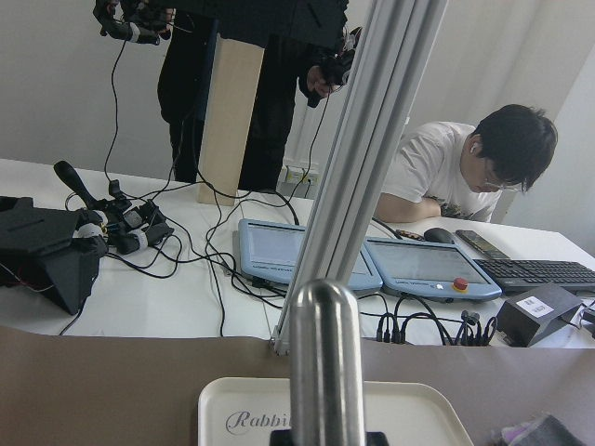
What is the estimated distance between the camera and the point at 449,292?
933mm

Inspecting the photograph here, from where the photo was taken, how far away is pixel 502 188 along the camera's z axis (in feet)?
4.041

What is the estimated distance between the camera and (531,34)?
6.968ft

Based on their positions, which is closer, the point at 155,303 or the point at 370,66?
the point at 370,66

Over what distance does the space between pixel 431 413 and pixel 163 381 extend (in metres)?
0.319

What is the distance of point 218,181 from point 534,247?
1.023 m

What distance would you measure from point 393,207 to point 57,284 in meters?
0.904

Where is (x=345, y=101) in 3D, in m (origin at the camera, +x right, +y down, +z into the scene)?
(0.046, -0.120, 0.421)

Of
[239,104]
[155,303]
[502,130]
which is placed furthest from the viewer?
[502,130]

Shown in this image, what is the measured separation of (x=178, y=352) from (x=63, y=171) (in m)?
0.558

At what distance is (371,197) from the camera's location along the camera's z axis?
18.08 inches

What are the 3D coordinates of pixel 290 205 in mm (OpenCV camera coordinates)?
(-21, -54, 1194)

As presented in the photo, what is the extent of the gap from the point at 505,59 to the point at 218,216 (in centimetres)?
196.6

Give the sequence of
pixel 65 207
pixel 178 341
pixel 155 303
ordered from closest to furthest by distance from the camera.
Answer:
pixel 178 341 < pixel 155 303 < pixel 65 207

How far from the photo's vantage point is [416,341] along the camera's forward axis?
2.586ft

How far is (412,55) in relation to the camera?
1.299ft

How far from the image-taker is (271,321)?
76.7 cm

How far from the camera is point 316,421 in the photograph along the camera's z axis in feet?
0.332

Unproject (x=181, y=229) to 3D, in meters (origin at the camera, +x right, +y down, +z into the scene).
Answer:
(-0.257, 0.010, 0.958)

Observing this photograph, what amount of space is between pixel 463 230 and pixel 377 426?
97.1 cm

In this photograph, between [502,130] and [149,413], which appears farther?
[502,130]

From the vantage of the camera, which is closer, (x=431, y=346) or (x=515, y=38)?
(x=431, y=346)

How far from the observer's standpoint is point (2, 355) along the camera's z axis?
0.447 m
